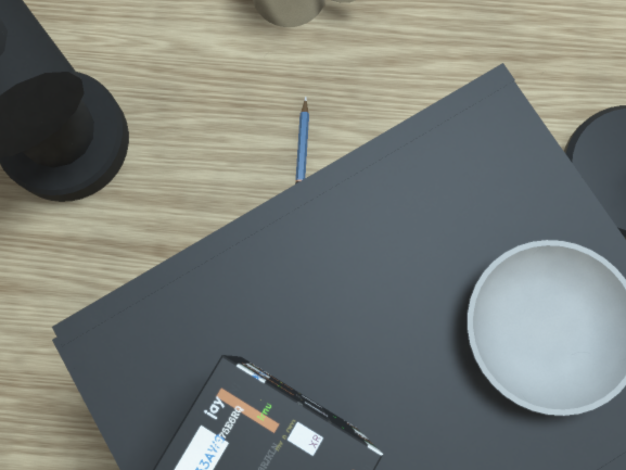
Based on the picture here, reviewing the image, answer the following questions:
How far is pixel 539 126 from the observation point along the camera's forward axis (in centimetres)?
44.4

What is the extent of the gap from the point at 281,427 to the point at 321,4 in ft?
1.656

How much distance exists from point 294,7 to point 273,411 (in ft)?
1.533

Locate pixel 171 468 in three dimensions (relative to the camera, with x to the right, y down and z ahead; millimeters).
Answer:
(-57, 94, 289)

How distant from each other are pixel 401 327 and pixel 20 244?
40.7 cm

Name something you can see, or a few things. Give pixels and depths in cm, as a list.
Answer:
- bowl [556, 327]: 42.0 cm
- pencil [303, 142]: 67.7 cm

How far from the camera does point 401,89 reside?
2.290ft

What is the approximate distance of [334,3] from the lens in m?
0.711

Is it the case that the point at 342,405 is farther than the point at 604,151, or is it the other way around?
the point at 604,151

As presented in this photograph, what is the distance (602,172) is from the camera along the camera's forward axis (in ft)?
2.201

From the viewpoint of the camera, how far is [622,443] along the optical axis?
1.357 feet

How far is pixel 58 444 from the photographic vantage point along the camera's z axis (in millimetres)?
631

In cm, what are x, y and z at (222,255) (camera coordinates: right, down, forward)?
(-5.3, 1.2, 42.5)

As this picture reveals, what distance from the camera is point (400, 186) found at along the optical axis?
0.435m

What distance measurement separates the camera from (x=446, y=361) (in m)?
0.418

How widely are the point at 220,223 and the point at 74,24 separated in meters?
0.250
